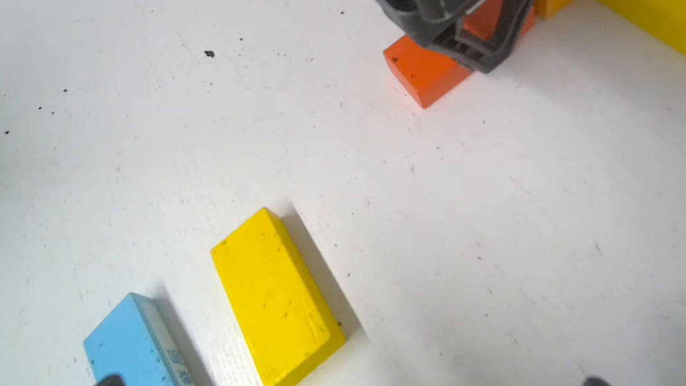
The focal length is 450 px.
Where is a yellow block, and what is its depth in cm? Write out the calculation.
Position in the image: (287, 322)
Edge pixels: (234, 231), (310, 371)
Apparent size = sqrt((310 - 234)^2 + (371 - 231)^2) = 159 px
True size: about 6.0 cm
Distance = focal length * true size / apparent size = 450 * 6.0 / 159 = 17.0 cm
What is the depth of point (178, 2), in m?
0.305
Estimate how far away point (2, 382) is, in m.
0.216
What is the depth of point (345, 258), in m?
0.182
